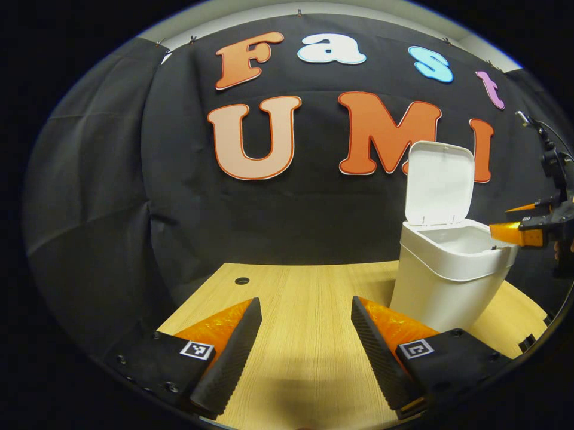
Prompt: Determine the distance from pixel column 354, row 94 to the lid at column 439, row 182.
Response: ~38.0 cm

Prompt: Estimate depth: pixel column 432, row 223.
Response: ~33.6 cm

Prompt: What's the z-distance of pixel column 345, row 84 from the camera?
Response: ~43.1 cm

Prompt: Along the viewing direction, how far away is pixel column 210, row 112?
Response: ~50.2 cm

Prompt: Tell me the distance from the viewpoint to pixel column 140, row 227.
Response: ~50.9 cm

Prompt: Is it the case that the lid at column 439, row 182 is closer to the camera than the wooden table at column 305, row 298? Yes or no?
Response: yes

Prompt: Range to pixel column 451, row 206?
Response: ~31.5 cm

